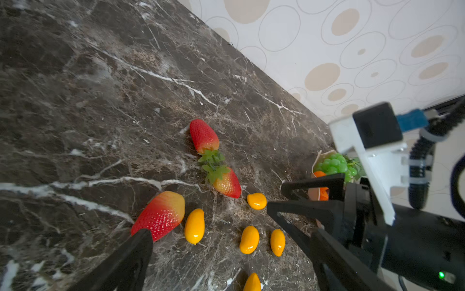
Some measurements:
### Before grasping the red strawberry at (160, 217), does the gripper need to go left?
Yes.

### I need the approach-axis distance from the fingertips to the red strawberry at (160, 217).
Approximately 6.4 cm.

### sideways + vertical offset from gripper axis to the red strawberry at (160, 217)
7.4 cm to the left, 5.6 cm down.

